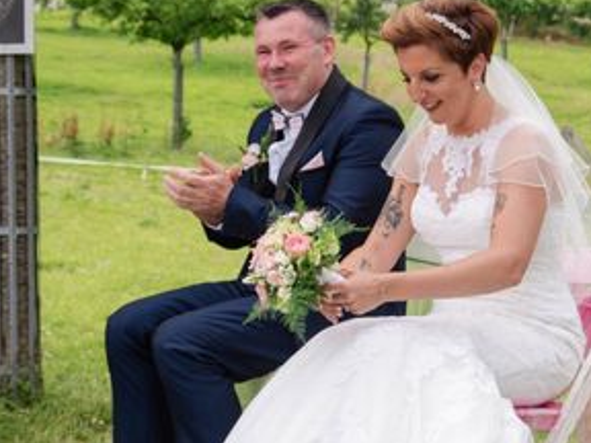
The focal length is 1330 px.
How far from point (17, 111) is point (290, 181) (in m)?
1.93

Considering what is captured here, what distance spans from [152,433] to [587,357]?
1544 millimetres

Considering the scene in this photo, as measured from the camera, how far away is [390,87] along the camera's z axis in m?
29.6

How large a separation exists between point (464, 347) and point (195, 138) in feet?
60.2

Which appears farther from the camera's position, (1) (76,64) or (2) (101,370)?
(1) (76,64)

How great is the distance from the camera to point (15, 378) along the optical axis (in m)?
6.41

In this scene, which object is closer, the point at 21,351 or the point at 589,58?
the point at 21,351

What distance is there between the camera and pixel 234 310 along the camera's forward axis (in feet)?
14.9

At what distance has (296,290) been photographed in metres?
3.98

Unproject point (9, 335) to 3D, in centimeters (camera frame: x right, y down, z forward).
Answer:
(-135, 54, 639)

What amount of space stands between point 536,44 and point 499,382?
4280 cm

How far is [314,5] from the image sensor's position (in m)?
4.72

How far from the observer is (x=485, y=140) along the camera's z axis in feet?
14.1

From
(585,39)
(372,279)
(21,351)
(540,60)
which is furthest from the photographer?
(585,39)

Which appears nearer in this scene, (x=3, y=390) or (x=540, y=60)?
(x=3, y=390)

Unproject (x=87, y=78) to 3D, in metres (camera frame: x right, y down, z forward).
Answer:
(-4.61, -3.17, 29.92)

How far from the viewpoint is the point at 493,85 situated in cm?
449

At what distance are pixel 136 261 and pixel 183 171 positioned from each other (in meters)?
6.42

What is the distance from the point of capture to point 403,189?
4.53m

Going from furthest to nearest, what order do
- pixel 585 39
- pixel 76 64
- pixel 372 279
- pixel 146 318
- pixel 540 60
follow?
pixel 585 39, pixel 540 60, pixel 76 64, pixel 146 318, pixel 372 279

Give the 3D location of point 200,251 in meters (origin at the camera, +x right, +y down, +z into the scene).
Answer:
(-0.85, 0.27, 12.03)

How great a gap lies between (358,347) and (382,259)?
1.90 ft

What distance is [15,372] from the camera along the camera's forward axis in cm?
641
